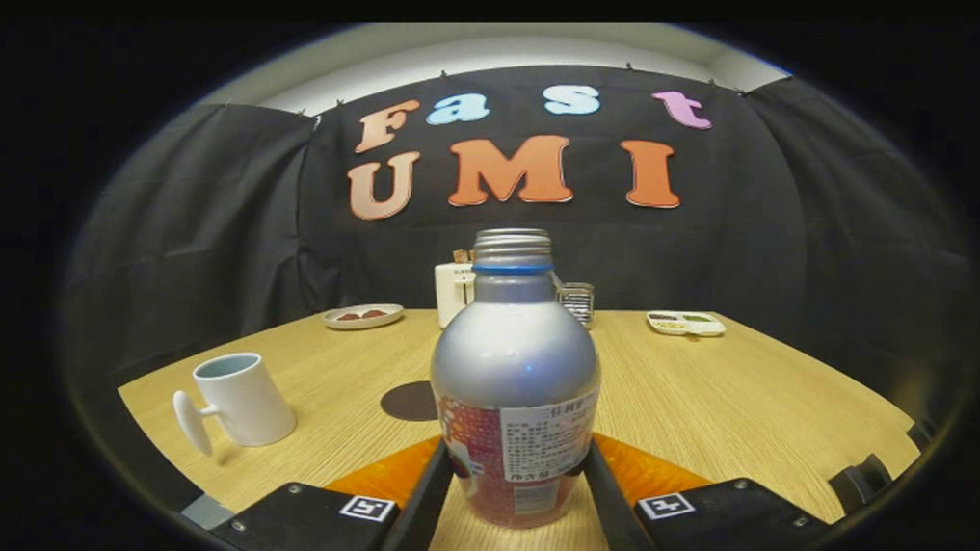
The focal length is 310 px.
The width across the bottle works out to 62 millimetres.
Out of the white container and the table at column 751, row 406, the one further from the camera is the white container.
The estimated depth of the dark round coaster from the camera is 338 millimetres.
